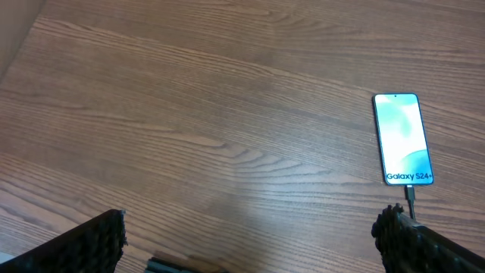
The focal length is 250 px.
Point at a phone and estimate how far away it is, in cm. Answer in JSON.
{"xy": [405, 154], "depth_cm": 40.2}
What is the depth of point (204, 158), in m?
0.420
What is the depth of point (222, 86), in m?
0.452
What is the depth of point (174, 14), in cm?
49.8
